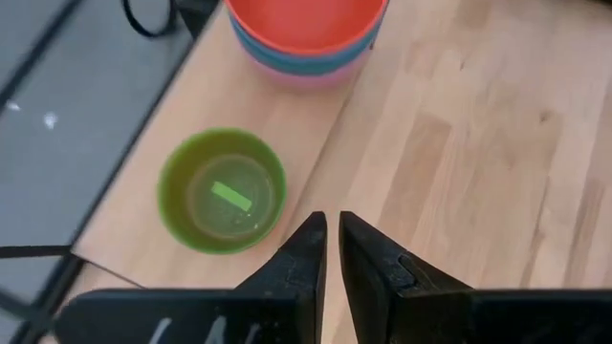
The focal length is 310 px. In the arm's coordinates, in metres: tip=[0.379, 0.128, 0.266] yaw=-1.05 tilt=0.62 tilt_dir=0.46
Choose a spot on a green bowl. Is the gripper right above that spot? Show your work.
Green bowl: at (222, 191)
Going straight down, the gripper lands at: (308, 251)
Error right in the image ~ -0.094 m
Error up in the image ~ 0.061 m
Image right, in the arm's axes = (cos(yaw), sin(yaw)) = (cos(-1.05), sin(-1.05)) = (0.498, -0.867)
Image up, in the arm's axes = (-sin(yaw), cos(yaw)) = (0.867, 0.498)
Move = error right * image right + error up * image up = -0.094 * (0.498, -0.867) + 0.061 * (0.867, 0.498) = (0.006, 0.112) m
Target = tip + move = (0.379, 0.128) + (0.006, 0.112) = (0.385, 0.240) m
Length of the move = sqrt(0.006**2 + 0.112**2) = 0.112 m
Lined up (within 0.02 m)? 0.112 >= 0.02, so no
